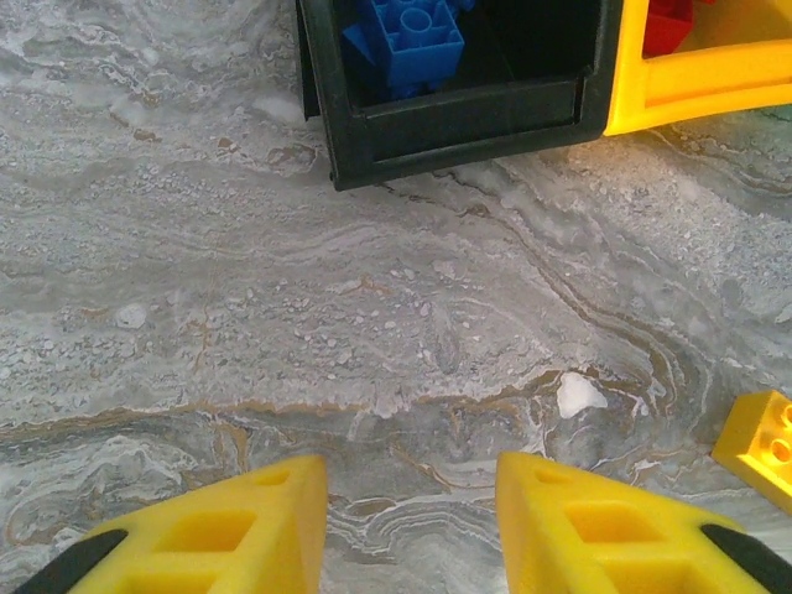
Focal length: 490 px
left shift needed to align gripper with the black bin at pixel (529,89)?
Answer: no
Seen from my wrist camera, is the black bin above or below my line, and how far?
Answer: Estimate: 6.3cm up.
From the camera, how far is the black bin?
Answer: The depth is 19.2cm.
